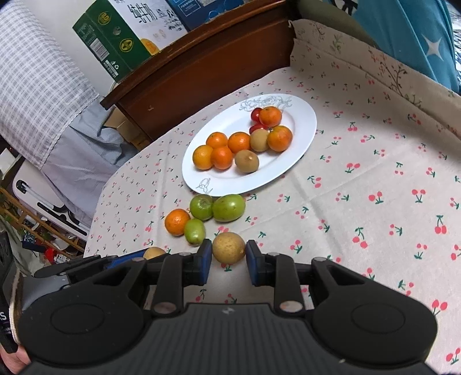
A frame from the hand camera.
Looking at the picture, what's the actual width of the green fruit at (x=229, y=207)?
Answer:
approx. 0.035 m
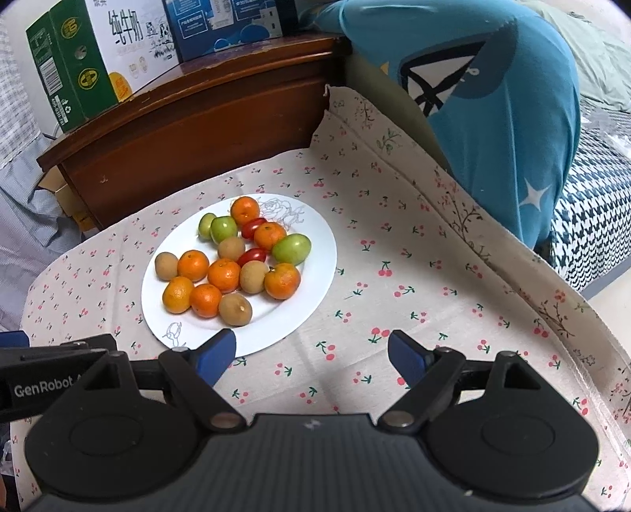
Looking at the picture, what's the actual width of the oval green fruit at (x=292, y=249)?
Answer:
approx. 0.034 m
